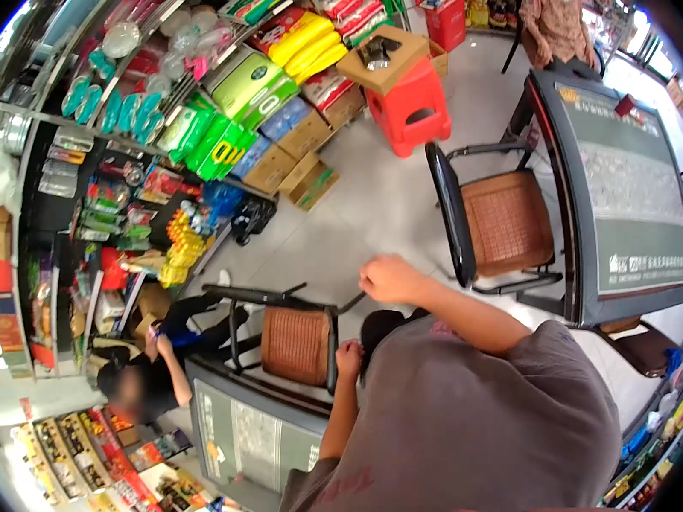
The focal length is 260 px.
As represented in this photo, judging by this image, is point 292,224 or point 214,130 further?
point 292,224

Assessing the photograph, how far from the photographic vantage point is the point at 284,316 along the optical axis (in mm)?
1188

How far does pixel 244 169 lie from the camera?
4.446 ft

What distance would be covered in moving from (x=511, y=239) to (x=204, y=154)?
1.34 meters

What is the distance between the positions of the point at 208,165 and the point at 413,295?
1059 millimetres

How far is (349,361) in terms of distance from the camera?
0.64 meters

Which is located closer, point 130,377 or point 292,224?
point 130,377

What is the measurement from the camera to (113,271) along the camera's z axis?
1265mm

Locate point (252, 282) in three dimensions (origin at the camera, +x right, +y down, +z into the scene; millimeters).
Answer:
(-657, 196, 1864)

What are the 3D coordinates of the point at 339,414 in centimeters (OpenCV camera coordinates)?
(0.0, 35.2, 50.7)

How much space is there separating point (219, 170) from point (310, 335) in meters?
0.88

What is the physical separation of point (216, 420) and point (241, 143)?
1.32 meters

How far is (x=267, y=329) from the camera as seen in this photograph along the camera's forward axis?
1.21m

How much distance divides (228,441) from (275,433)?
34.0 centimetres

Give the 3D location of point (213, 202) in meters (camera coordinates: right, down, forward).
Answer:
(-0.816, -0.351, 1.516)

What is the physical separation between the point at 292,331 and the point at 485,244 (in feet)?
3.00

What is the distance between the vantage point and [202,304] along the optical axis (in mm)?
1612

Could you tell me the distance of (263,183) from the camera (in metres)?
1.56

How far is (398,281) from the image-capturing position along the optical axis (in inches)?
17.76

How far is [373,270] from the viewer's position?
0.48m
